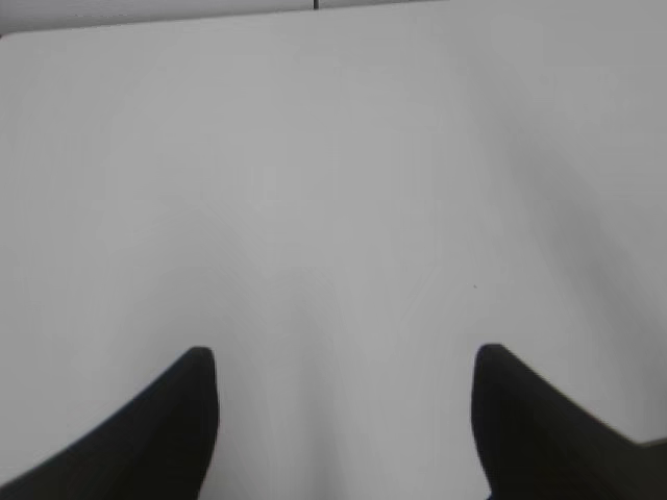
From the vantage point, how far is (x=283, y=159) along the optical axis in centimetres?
46.8

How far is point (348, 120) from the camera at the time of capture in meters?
0.500

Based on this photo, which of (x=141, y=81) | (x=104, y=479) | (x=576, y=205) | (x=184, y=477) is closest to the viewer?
(x=104, y=479)

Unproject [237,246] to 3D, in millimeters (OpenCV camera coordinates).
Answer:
(-76, 11, 406)

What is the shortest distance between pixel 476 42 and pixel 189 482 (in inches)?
22.64

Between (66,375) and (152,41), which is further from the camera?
(152,41)

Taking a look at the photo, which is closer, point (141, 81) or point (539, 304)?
point (539, 304)

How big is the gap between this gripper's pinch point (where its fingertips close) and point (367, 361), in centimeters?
22.5

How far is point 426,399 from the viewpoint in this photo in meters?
0.321

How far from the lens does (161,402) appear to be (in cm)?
9.2

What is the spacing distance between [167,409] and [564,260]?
0.355m

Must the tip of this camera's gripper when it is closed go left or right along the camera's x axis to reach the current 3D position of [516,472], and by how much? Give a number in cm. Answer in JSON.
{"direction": "right", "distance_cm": 3.1}

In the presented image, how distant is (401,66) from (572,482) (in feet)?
1.735

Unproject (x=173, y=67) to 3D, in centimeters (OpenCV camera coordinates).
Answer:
(-17.7, -18.3, 57.1)

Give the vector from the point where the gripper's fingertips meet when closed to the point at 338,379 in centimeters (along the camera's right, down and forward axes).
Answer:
(0.0, 6.0, 21.2)

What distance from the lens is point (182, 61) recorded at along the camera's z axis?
577 mm

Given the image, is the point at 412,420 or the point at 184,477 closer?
the point at 184,477

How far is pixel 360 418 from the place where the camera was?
0.315 metres

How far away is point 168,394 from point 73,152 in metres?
0.458

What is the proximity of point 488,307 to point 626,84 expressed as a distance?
0.313m

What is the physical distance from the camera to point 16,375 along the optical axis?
0.343 metres

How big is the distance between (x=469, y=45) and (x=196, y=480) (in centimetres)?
56.5

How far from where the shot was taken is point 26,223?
43.0cm

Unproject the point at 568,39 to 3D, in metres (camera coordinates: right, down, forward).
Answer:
(0.260, -0.215, 0.574)

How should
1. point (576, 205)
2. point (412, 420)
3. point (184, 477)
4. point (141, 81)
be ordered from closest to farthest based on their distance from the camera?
point (184, 477)
point (412, 420)
point (576, 205)
point (141, 81)

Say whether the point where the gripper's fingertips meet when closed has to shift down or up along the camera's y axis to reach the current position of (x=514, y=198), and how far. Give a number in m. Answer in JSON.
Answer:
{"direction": "up", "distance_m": 0.064}

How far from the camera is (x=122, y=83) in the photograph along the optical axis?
0.555m
